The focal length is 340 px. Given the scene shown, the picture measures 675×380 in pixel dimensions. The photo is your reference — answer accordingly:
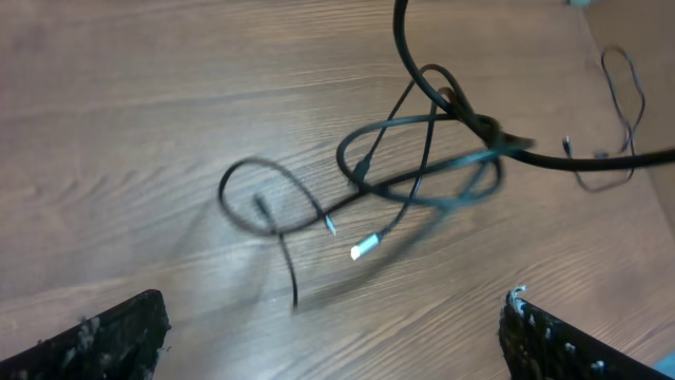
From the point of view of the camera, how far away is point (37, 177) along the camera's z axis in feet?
1.296

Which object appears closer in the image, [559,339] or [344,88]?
[559,339]

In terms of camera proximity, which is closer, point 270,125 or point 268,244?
point 268,244

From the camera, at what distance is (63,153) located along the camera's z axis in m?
0.409

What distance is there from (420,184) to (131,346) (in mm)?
527

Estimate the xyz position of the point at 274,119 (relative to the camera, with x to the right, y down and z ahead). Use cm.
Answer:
(-9.5, -10.5, 50.9)

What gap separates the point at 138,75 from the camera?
1.503 feet

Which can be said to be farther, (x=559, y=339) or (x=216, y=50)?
(x=216, y=50)

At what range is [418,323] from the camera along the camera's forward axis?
1.693ft

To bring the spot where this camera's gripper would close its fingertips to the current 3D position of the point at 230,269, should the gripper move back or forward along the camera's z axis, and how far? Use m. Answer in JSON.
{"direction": "forward", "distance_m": 0.349}

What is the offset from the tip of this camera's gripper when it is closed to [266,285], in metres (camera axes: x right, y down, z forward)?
(-0.095, 0.092, 0.359)

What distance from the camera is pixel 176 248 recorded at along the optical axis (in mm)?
428

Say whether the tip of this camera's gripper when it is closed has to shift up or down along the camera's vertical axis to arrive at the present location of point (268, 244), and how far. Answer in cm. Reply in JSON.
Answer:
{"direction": "down", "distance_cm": 4.0}

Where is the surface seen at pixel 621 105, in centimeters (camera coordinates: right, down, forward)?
(67.5, -20.3, 80.8)

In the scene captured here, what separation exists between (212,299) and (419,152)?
390mm

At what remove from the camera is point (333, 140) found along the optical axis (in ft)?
1.757

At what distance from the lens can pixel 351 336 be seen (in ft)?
1.568

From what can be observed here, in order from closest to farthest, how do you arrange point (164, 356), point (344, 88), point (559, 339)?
point (559, 339), point (164, 356), point (344, 88)

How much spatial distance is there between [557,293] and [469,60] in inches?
18.53

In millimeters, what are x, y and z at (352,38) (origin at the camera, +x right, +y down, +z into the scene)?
(25, -262, 591)

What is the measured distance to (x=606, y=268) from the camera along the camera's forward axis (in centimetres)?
67.9

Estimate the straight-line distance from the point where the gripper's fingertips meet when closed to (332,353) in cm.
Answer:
41.4

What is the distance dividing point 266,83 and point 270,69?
0.089 ft

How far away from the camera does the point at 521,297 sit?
59.2 centimetres

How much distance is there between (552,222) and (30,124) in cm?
83.0

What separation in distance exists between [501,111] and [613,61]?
0.391 meters

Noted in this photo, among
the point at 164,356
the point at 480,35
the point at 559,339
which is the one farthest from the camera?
the point at 480,35
